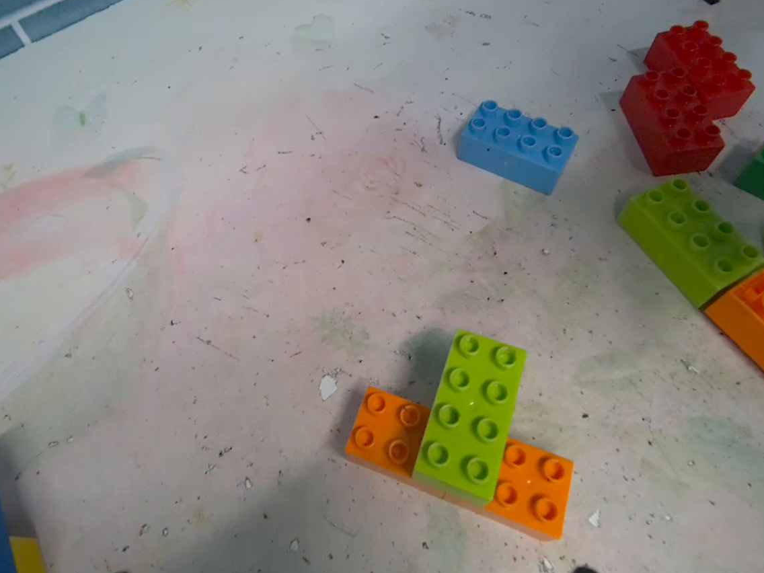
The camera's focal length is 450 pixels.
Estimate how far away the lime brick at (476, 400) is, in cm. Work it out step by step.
Actual size ≈ 6.3 cm
Edges: (450, 494), (493, 340)
Size in the image = √((493 - 450)² + (494 - 340)²) = 160 px
Depth = focal length · actual size / size in the image = 450 · 6.3 / 160 = 17.7 cm
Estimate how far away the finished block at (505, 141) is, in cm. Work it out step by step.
Actual size ≈ 6.1 cm
Edges: (466, 126), (565, 164)
Size in the image = √((565 - 466)² + (164 - 126)²) = 106 px
Depth = focal length · actual size / size in the image = 450 · 6.1 / 106 = 25.9 cm
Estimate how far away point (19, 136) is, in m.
0.34
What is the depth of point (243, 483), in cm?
22.0
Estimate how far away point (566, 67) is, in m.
0.32
